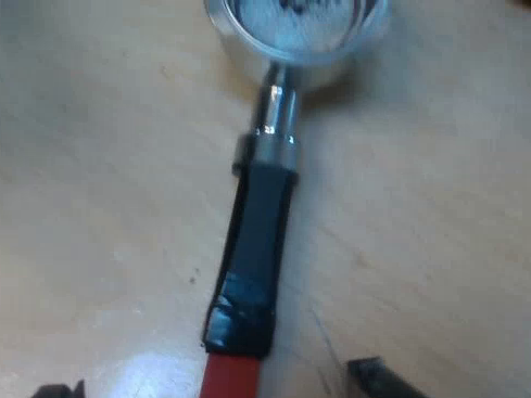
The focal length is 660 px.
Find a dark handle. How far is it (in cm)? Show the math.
Pixel: (239, 330)
Edge pixels: (234, 355), (268, 165)
Span in the image = sqrt((268 - 234)^2 + (355 - 165)^2) = 193 px
Actual span: about 7.1 cm
Distance = focal length * actual span / span in the image = 660 * 7.1 / 193 = 24.3 cm
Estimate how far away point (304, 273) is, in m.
0.275
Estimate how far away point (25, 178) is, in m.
0.280
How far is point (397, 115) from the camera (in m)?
0.285
